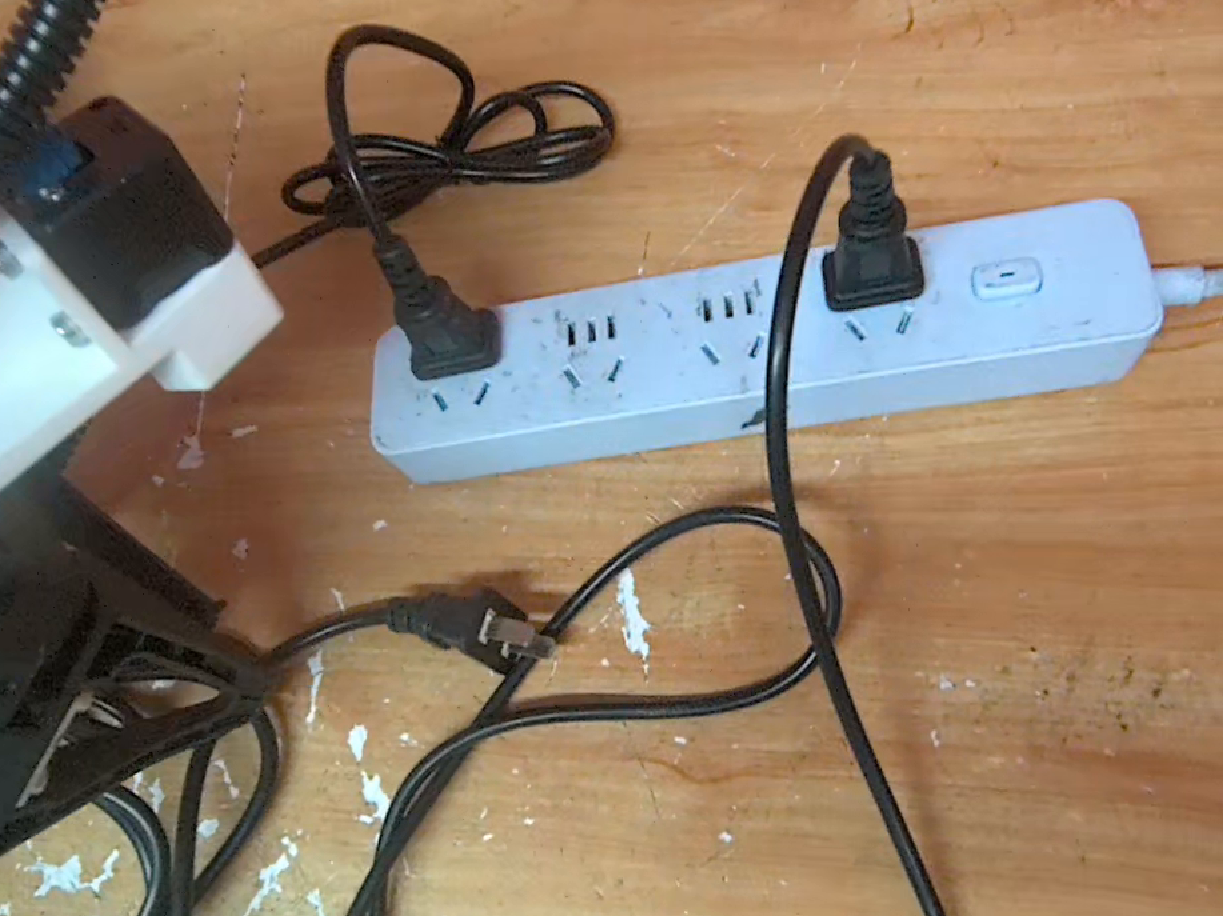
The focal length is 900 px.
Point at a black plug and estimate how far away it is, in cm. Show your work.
Pixel: (876, 266)
Opposite edges: (851, 166), (878, 305)
Size in the image = √((878 - 851)² + (305 - 166)²) = 142 px
Real size ≈ 3.7 cm
Depth = focal length × real size / size in the image = 900 × 3.7 / 142 = 23.5 cm
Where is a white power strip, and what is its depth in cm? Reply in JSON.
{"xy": [636, 366], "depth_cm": 27.0}
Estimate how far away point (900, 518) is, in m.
0.266
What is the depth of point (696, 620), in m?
0.266
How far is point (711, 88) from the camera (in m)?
0.337
